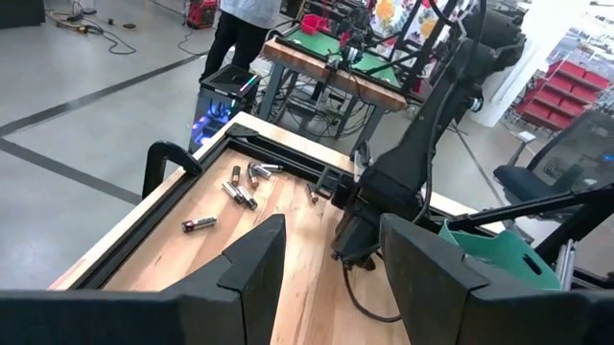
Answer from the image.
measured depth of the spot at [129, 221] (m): 0.412
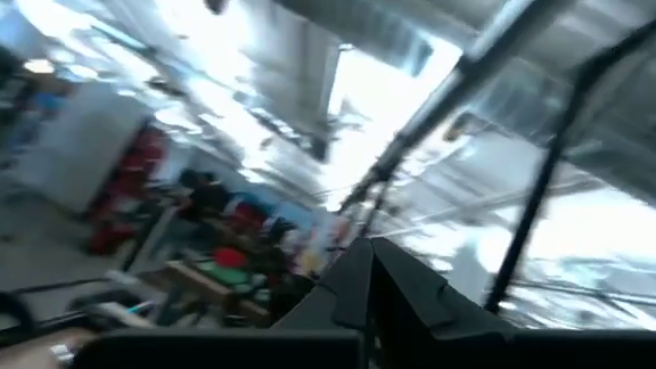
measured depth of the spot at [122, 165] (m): 4.723
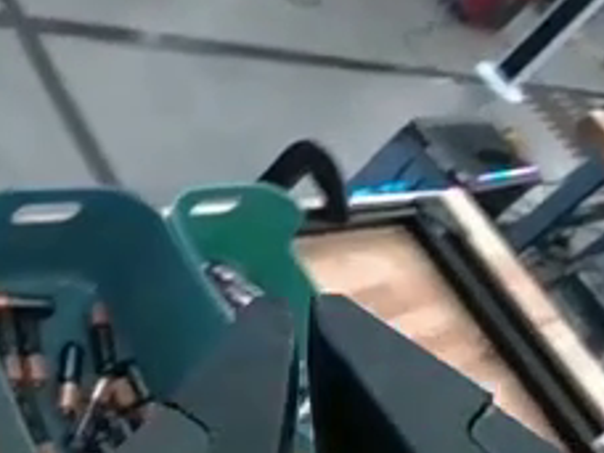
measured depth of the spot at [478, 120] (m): 2.365
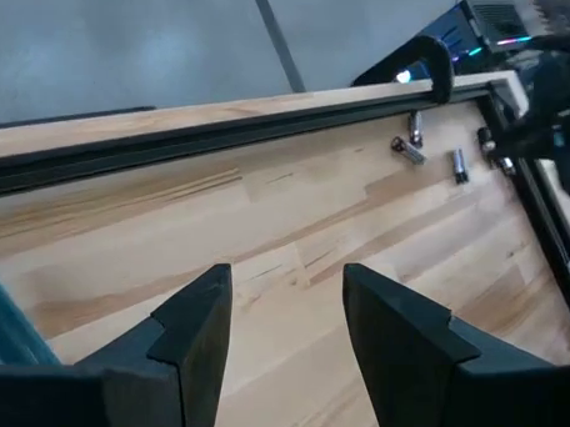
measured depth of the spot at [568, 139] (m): 0.435
